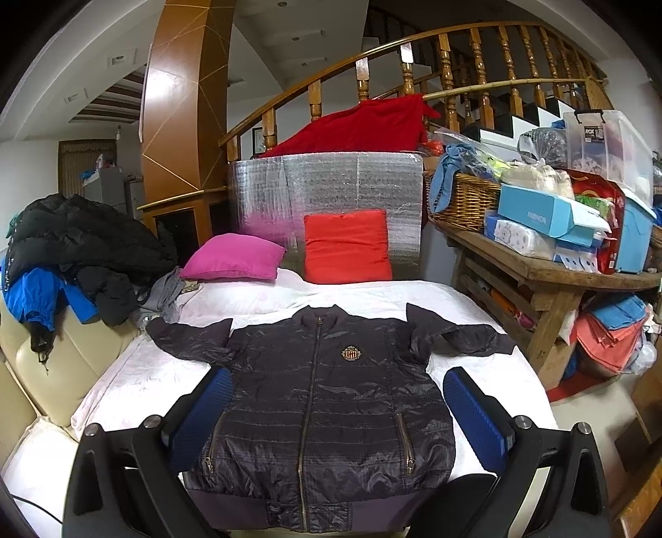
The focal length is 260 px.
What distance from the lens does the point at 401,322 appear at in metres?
0.696

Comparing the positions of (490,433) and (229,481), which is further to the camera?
(229,481)

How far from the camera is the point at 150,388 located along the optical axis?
496mm

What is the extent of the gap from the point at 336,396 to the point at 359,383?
0.195ft

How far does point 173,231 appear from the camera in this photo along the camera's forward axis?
1035mm

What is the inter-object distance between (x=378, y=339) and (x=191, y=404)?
0.590 meters

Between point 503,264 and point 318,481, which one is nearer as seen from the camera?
point 318,481

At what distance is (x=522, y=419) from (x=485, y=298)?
1.216 metres

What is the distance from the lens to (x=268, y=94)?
3.281 metres

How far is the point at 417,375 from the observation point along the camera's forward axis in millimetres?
511

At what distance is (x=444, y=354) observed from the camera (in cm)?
60.2

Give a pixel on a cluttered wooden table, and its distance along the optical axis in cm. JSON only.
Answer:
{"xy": [550, 272], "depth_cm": 49.0}

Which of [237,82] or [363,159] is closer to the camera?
[363,159]

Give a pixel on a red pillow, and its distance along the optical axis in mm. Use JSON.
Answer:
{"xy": [347, 246], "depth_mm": 1145}

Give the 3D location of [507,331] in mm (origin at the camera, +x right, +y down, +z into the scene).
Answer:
(730, 167, 891)

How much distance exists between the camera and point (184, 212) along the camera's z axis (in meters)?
1.012

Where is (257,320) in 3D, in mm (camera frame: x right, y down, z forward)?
(-259, 93, 822)

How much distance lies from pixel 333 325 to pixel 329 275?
40.7 cm

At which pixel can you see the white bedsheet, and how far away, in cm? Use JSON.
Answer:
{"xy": [137, 385], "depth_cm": 49.8}

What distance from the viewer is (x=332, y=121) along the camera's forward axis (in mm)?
1042

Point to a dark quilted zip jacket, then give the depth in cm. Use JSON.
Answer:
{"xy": [323, 406], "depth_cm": 45.3}

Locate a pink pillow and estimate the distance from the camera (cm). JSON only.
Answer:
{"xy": [233, 257], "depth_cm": 87.9}
